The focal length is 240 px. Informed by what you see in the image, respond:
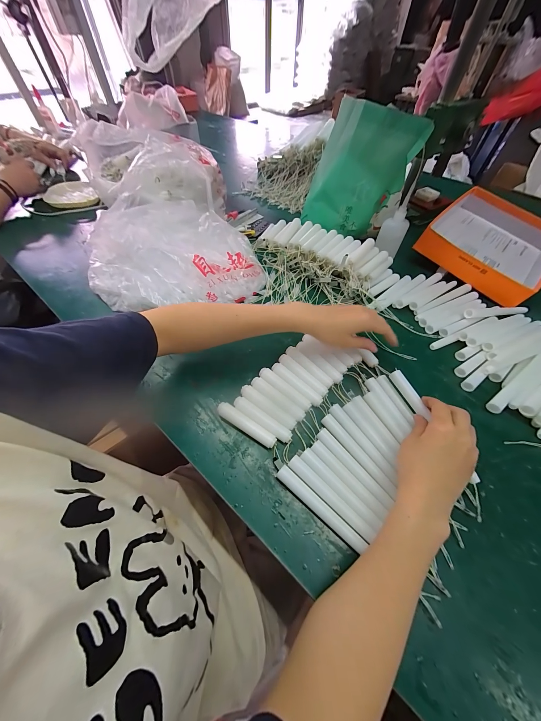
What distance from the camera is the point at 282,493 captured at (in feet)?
0.94

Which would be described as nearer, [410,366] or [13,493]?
[13,493]

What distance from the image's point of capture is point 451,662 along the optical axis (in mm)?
212

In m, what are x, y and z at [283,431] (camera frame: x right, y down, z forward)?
(0.017, 0.092, 0.316)

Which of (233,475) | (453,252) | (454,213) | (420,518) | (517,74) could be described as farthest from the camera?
(517,74)

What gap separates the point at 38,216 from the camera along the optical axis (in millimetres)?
672

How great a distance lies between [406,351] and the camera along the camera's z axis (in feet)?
1.36

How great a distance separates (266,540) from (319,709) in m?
0.11

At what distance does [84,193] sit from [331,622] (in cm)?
107.0

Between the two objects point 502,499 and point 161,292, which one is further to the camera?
point 161,292

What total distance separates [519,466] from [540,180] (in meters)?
2.08

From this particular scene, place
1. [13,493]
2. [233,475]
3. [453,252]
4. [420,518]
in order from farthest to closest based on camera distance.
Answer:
[453,252] > [233,475] > [420,518] > [13,493]

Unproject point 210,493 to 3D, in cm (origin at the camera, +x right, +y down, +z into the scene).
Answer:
(-12.8, 28.3, 51.7)

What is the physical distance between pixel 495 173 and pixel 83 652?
2.59 metres

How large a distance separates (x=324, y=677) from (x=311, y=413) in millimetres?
224

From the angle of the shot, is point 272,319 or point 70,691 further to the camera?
point 272,319

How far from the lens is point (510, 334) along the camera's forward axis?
40.3cm

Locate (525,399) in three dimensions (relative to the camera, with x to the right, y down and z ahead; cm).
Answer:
(35.6, 5.4, 34.1)

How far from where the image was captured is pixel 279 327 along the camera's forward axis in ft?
1.08

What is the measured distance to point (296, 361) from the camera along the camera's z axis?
0.38 m

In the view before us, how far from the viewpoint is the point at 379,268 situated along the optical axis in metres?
0.50

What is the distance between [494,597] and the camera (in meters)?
0.24

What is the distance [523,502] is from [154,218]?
71.3cm
